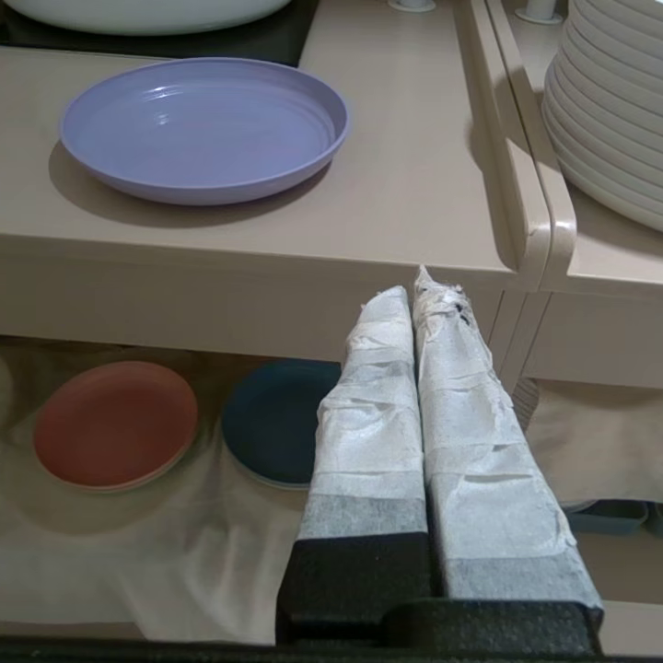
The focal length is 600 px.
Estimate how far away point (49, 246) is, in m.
0.344
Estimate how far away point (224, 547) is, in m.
0.676
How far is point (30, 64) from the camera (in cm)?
49.9
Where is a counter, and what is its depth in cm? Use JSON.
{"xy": [285, 252], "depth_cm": 34.4}
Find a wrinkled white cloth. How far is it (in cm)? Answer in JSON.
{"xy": [203, 562], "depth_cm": 67.2}
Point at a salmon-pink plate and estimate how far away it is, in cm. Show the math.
Location: (116, 424)
Endpoints: (34, 446), (198, 406)
Apparent size = √((198 − 34)² + (446 − 406)²) = 169 px
Actual size ≈ 19.2 cm
Distance = focal length × actual size / apparent size = 600 × 19.2 / 169 = 68.2 cm
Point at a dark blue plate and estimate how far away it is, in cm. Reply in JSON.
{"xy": [276, 419], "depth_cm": 75.0}
